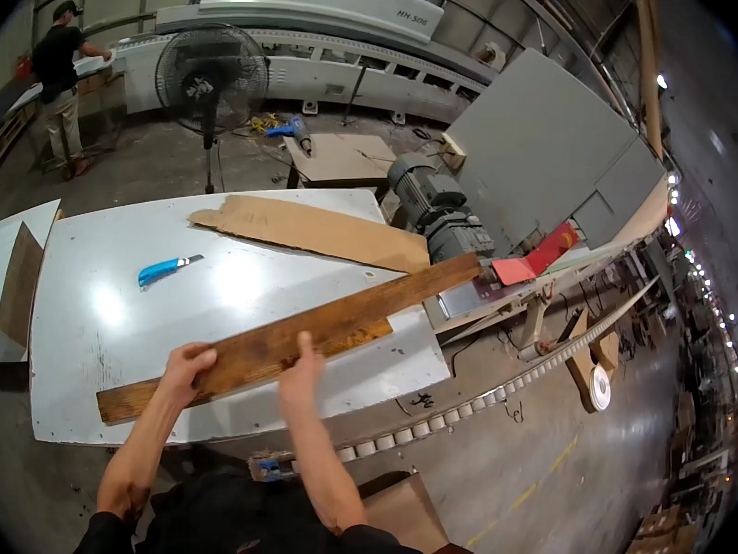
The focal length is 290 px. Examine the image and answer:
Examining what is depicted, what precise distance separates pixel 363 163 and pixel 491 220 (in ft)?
2.223

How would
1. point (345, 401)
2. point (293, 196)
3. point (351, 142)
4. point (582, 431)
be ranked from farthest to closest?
1. point (582, 431)
2. point (351, 142)
3. point (293, 196)
4. point (345, 401)

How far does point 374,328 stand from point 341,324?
0.573 ft

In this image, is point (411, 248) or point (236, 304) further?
point (411, 248)

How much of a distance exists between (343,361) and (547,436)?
2134 mm

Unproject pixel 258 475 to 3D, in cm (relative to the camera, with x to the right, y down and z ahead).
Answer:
(-19.0, 34.7, 38.3)

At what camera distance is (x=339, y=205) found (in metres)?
0.917

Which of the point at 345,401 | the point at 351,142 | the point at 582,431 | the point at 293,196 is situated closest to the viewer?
the point at 345,401

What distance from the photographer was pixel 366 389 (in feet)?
2.113

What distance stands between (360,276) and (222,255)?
0.387 metres

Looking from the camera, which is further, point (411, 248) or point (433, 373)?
point (411, 248)

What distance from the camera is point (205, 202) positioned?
75.2 centimetres

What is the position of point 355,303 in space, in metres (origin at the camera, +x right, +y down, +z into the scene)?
(-0.026, 0.054, 0.575)

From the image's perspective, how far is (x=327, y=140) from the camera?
1.358 meters

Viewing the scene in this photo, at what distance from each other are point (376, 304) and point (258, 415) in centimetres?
35.2

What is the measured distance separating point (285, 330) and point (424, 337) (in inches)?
16.60

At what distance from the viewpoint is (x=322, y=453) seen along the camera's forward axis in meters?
0.382

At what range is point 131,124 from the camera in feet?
5.993

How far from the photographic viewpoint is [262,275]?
2.297 ft

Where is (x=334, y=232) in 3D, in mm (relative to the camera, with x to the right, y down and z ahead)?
(-102, -132, 840)

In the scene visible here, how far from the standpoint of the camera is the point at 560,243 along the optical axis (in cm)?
78.8

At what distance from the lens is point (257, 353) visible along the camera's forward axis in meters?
0.464

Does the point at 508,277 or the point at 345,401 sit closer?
the point at 345,401
